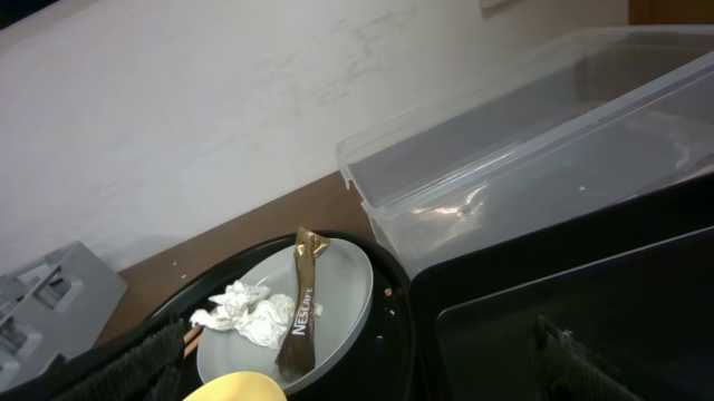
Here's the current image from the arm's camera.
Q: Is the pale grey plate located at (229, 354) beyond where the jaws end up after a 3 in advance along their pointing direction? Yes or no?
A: yes
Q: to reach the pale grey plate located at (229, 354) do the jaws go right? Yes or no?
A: no
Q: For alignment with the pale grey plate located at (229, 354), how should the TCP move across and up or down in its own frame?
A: left by 4.8 in, down by 8.2 in
